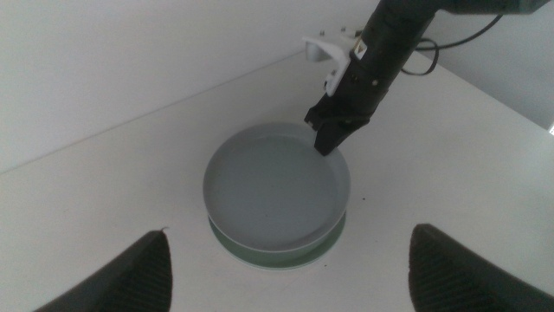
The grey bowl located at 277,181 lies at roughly 51.9 centimetres from the camera.
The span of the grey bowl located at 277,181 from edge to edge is 18.4 centimetres.
